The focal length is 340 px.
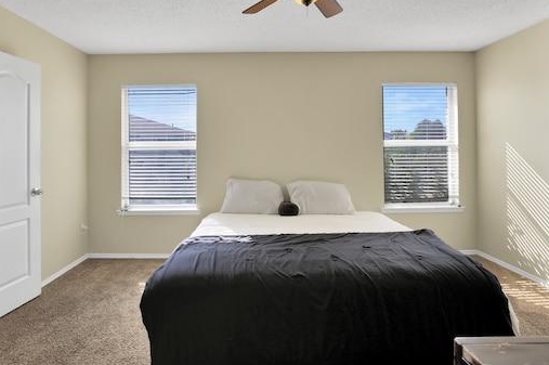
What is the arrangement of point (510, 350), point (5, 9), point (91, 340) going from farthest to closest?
1. point (5, 9)
2. point (91, 340)
3. point (510, 350)

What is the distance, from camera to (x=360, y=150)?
14.3ft

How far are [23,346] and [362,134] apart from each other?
387 cm

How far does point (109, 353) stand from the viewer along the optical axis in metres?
2.29

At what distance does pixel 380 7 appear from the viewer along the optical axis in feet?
9.77

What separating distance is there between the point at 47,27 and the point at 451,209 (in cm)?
505

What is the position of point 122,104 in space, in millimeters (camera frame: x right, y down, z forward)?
(-1932, -995, 4260)

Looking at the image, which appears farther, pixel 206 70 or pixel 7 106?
pixel 206 70

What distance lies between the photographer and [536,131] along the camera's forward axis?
3535 millimetres

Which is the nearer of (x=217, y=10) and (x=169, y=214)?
(x=217, y=10)

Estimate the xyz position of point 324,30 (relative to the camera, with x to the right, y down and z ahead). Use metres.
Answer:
(0.52, -1.59, 3.51)

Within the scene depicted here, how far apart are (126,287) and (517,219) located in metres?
4.21

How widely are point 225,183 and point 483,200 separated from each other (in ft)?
10.6

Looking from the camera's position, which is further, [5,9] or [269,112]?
[269,112]

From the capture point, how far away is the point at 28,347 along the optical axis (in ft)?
7.78

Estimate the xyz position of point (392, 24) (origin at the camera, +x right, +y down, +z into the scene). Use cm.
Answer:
(118, -159, 338)

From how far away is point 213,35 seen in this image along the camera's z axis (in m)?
3.58

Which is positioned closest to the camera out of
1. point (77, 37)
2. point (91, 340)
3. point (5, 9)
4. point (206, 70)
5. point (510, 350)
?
point (510, 350)

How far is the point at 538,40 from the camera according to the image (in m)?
3.42

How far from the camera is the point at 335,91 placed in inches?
170

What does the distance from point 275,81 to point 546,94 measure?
9.29ft

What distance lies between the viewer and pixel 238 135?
4.30 metres

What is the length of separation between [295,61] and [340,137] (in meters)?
1.12
